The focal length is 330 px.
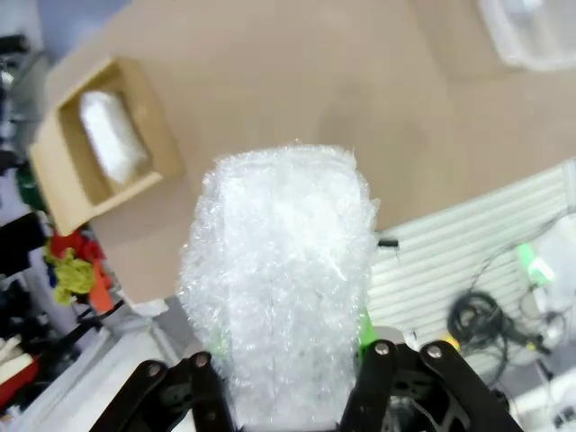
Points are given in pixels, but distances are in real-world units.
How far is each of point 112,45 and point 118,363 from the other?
5.204 feet

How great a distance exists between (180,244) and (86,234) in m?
1.251

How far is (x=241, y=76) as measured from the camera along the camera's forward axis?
1.724 feet

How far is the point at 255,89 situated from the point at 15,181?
1825mm

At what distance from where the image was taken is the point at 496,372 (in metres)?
0.748

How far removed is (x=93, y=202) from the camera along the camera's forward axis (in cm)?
55.3

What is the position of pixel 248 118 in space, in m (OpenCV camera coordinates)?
(-0.072, -0.179, 0.547)

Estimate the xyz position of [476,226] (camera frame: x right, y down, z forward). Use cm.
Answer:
(42.4, 1.1, 66.5)

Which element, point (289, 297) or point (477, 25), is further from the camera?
point (477, 25)

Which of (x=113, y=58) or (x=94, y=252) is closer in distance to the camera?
(x=113, y=58)

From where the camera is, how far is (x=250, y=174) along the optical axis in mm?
106

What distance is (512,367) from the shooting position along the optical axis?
74.2cm

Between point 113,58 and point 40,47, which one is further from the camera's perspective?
point 40,47

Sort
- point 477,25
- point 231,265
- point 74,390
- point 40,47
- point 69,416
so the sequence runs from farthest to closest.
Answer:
1. point 40,47
2. point 74,390
3. point 69,416
4. point 477,25
5. point 231,265

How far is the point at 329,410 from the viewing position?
0.109 m

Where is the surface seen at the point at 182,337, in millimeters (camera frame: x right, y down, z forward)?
(-644, 694, 1796)

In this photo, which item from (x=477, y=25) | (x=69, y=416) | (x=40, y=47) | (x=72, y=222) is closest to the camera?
(x=477, y=25)

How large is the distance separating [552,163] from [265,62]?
0.568 metres

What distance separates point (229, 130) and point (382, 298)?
50.9 centimetres

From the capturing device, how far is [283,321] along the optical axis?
10.2 centimetres

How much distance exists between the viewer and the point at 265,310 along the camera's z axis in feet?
0.335

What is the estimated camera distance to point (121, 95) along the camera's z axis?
558 millimetres

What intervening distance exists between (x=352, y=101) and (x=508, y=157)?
0.304 m
